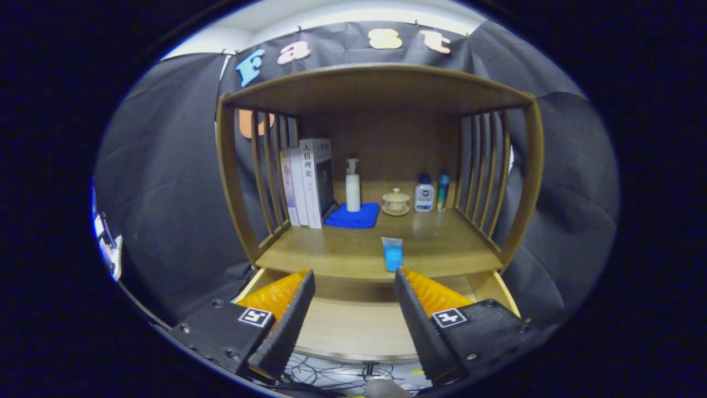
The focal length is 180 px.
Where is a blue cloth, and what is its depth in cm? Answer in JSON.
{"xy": [342, 219], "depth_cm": 49.5}
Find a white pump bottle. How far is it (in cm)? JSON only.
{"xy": [352, 177], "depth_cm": 53.9}
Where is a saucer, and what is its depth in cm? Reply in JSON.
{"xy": [384, 209], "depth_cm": 56.5}
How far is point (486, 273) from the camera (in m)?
0.282
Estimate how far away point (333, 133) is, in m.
0.534
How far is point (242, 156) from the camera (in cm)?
90.1
